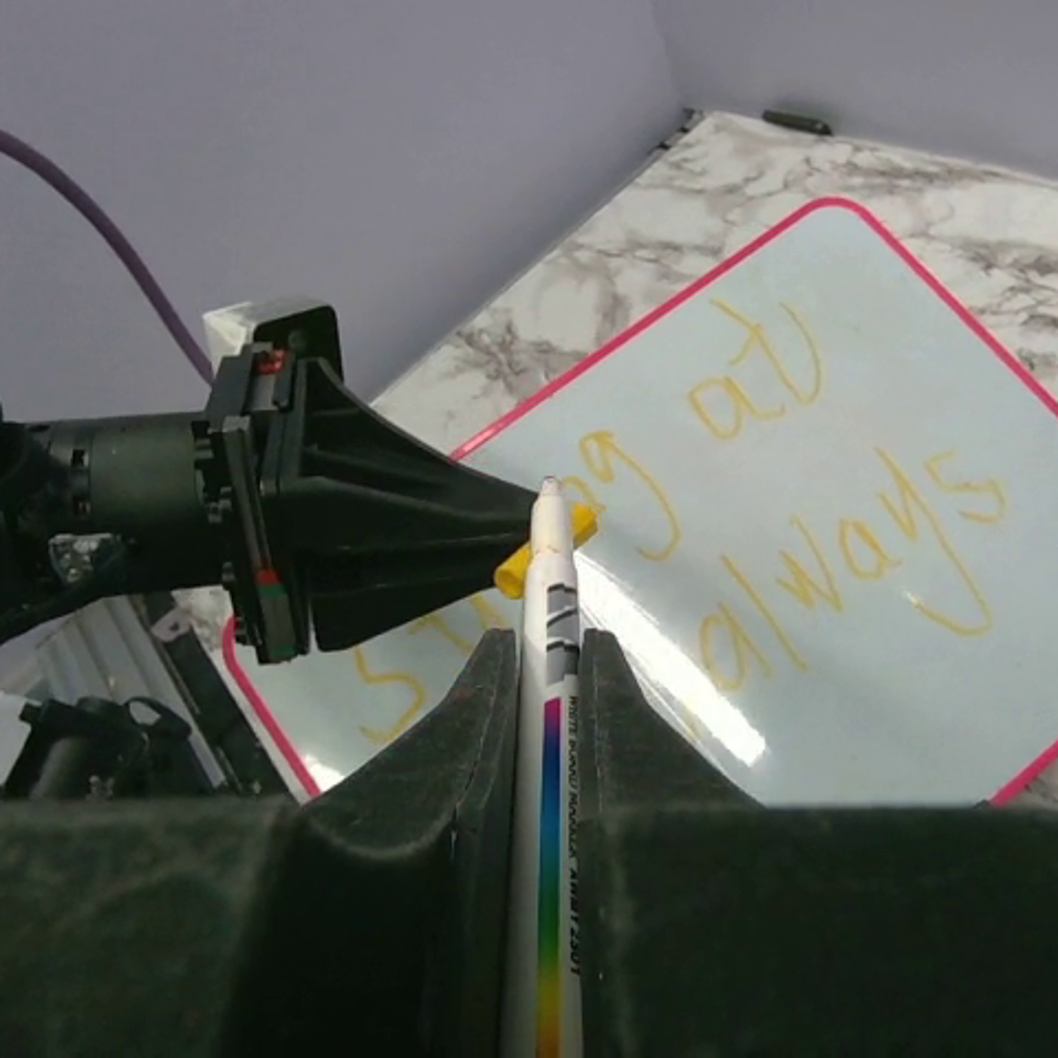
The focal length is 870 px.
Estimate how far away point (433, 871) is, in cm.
6.0
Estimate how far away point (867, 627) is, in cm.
42.1
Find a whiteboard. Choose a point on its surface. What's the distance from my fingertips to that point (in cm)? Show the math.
Where the fingertips would meet: pixel (559, 648), depth ≈ 14.9 cm
Whiteboard: pixel (869, 567), depth ≈ 42.9 cm
Forward = object depth - fingertip depth = 42.9 - 14.9 = 28.0 cm
Right of the fingertips ≈ 14.2 cm
Down from the fingertips ≈ -0.3 cm
Distance = sqrt(forward^2 + right^2 + down^2) = sqrt(28.0^2 + 14.2^2 + (-0.3)^2) = 31.4 cm
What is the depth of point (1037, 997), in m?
0.031
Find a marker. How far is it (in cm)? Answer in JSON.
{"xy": [541, 1023], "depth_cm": 8.9}
